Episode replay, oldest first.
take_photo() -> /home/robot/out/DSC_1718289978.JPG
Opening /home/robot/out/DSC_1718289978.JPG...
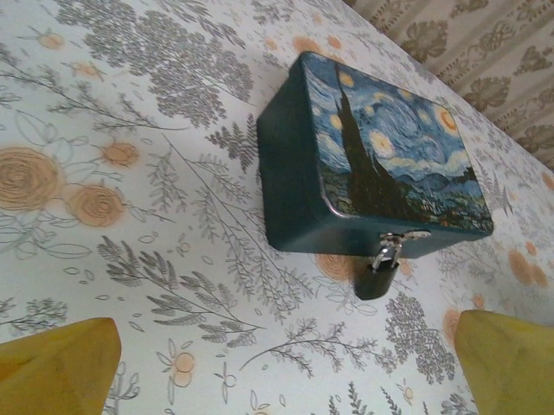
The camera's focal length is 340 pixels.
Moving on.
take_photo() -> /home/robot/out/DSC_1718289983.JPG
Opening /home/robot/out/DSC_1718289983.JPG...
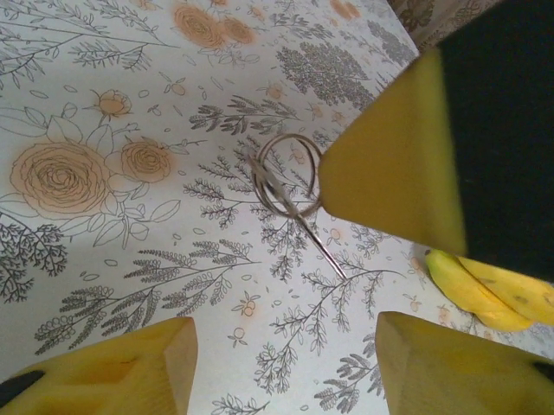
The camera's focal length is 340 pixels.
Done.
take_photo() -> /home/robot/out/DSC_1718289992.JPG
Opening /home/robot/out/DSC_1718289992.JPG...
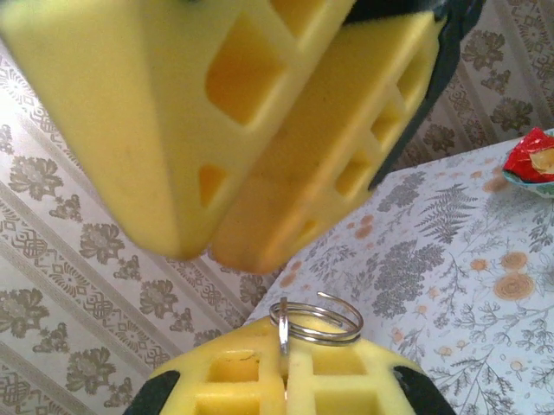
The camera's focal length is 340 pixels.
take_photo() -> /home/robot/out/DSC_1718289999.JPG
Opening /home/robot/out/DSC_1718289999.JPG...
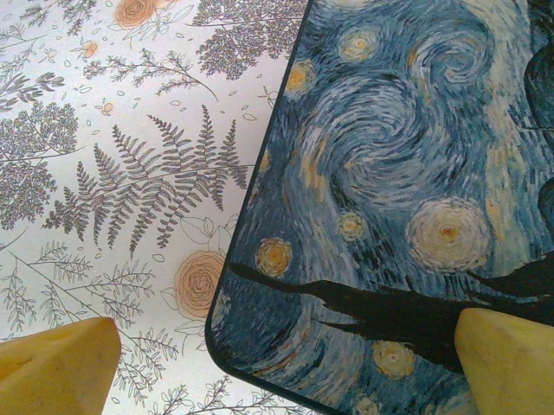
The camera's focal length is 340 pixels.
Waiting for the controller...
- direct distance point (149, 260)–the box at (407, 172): 166 millimeters
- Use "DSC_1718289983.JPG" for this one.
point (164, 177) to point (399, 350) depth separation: 117 millimeters
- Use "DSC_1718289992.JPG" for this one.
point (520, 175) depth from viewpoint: 446 millimeters
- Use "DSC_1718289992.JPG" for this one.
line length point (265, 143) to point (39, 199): 588 millimeters
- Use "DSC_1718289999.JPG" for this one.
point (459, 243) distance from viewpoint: 103 millimeters
